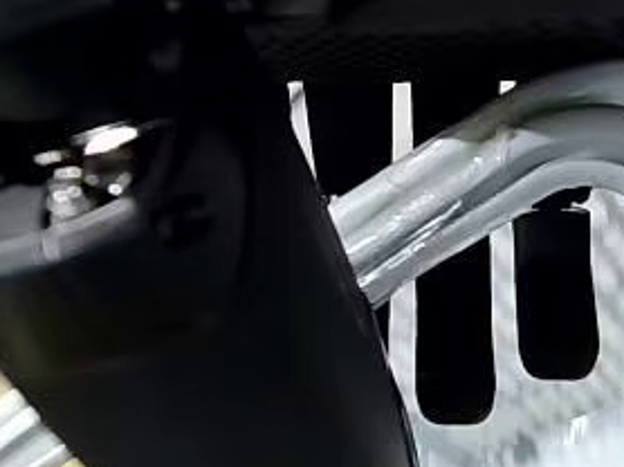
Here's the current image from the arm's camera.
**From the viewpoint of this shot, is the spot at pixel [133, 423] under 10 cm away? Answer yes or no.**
Yes

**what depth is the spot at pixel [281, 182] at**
6.5 cm

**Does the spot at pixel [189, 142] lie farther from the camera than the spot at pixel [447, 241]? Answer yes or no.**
No

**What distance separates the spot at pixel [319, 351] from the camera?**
6.9 cm

